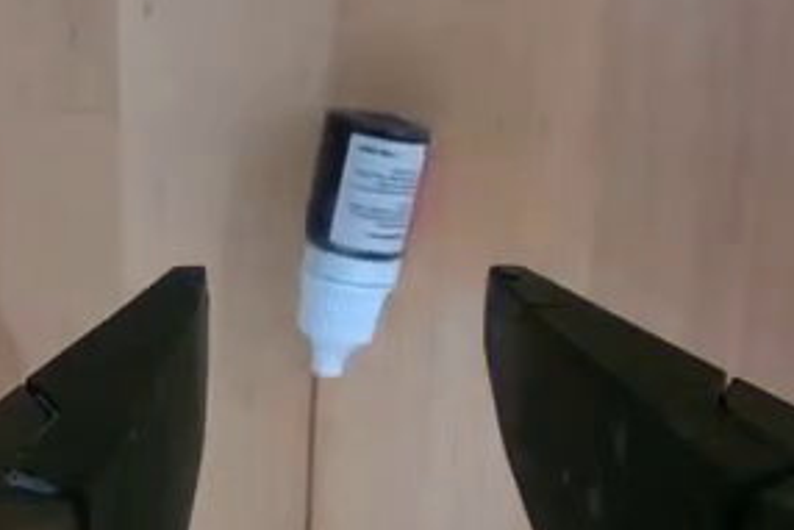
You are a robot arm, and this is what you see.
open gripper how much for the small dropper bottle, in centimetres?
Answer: 1.6
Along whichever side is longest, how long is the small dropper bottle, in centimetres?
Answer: 4.9
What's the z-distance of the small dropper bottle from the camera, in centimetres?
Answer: 15.1
